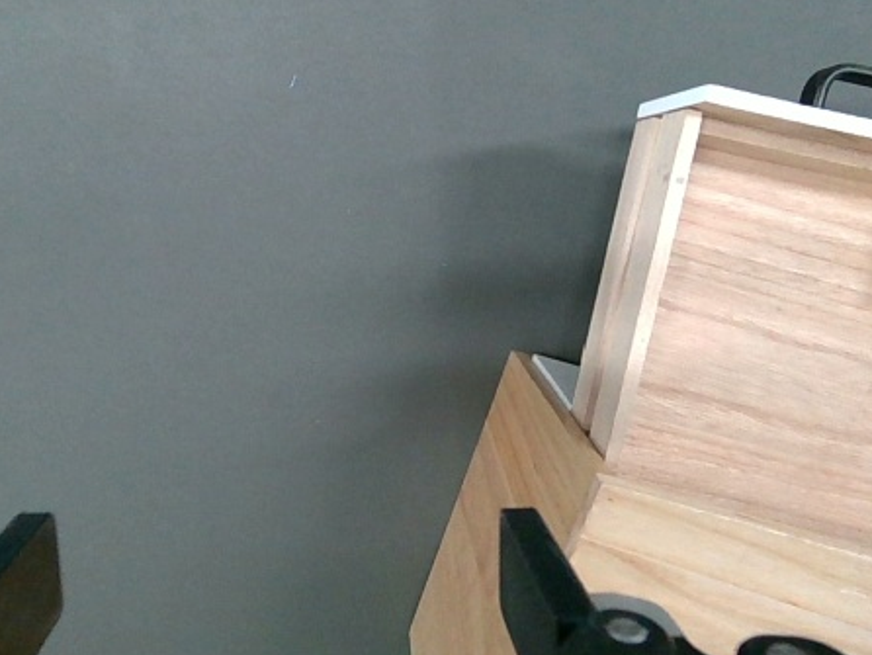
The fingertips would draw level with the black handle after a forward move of 255 mm.
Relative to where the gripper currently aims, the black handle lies 296 mm right and 148 mm up.
